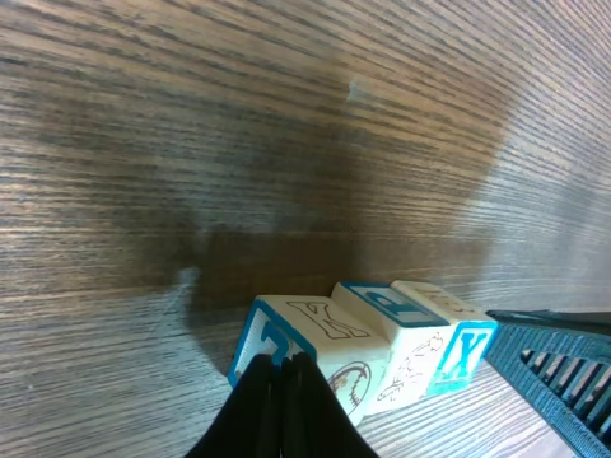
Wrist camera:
greater camera distance (point x=446, y=378, point x=3, y=434)	point x=446, y=378
closer to camera (point x=308, y=96 vs point x=427, y=230)	point x=308, y=96
range point x=308, y=96 to point x=3, y=434 (centimeters)	10.6
point x=236, y=97 depth (centimeters)	9.3
point x=242, y=181 distance from viewpoint (centimeters)	10.2
measured depth of point x=194, y=364 (centimeters)	11.4
3D dist point x=242, y=181 to point x=446, y=378 (centimeters)	10.1
